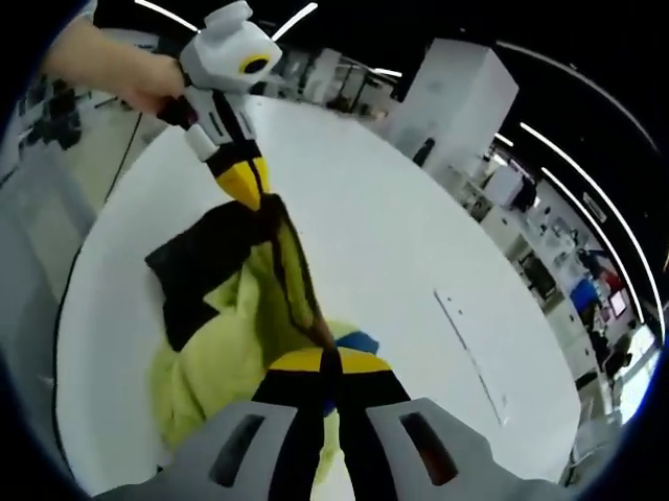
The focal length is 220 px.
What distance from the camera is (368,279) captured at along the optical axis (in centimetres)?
32.9

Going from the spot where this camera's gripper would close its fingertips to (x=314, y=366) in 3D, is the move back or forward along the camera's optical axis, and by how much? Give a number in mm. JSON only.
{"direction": "back", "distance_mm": 41}

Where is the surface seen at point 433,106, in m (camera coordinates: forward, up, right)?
(2.208, 1.869, 1.331)

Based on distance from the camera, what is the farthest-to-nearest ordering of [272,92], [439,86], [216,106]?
[272,92] → [439,86] → [216,106]

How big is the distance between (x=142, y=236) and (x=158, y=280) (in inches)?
3.32

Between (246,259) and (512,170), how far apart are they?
2457 mm

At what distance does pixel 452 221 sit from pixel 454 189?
2501 mm

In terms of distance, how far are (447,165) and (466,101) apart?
0.906 metres

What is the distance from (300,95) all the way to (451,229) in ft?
19.568

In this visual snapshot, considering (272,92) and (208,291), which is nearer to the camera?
(208,291)

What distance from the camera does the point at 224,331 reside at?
0.143 m

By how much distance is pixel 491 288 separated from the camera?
0.463 meters

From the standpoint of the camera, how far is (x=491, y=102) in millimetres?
1846

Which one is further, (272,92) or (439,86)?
(272,92)

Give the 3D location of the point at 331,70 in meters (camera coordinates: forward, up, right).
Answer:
(4.485, 4.829, 0.034)

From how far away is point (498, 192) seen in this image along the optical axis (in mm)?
1722

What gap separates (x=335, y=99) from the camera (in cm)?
516.4

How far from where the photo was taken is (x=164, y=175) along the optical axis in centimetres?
32.6

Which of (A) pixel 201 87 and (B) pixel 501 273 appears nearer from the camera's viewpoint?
(A) pixel 201 87

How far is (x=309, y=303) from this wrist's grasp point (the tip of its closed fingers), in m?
0.036

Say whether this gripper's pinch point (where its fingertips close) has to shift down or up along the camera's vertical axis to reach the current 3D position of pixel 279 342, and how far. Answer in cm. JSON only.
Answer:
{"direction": "down", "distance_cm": 2.0}

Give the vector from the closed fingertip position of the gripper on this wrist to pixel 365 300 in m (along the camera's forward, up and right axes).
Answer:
(0.169, -0.012, 0.036)

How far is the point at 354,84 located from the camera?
4.886 meters

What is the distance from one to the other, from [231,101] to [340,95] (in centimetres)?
649.7

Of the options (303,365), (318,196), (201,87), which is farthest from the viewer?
(318,196)

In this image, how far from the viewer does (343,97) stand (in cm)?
516.1

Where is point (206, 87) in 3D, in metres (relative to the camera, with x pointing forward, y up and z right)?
(0.128, 0.139, -0.106)
